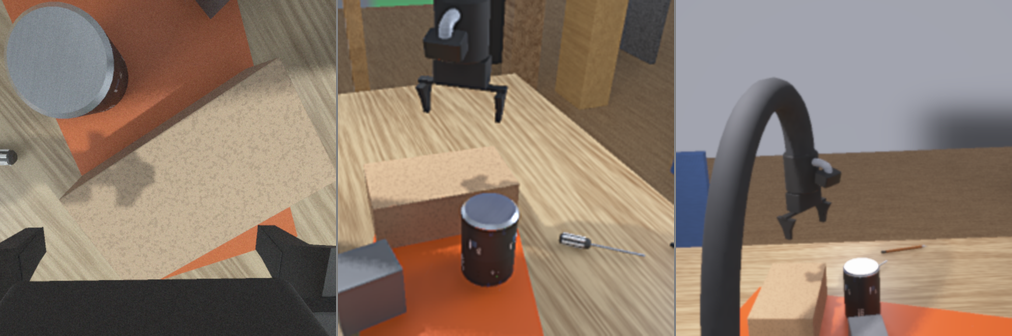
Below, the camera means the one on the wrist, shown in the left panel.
The distance from the camera to the surface at x=234, y=203 comes out to 9.2 inches.
Of the box at x=202, y=176 and the can at x=64, y=62, the one nearer the lens is the can.
The photo places the surface at x=132, y=194 at a depth of 9.0 inches.
Of the two, the surface at x=297, y=180 and the surface at x=97, y=85, the one nearest the camera is the surface at x=97, y=85.
The actual distance between the can at x=64, y=62 and the box at x=202, y=176 is close to 5.4 inches.
Of the surface at x=97, y=79 and the surface at x=229, y=93, the one farther from the camera is the surface at x=229, y=93.
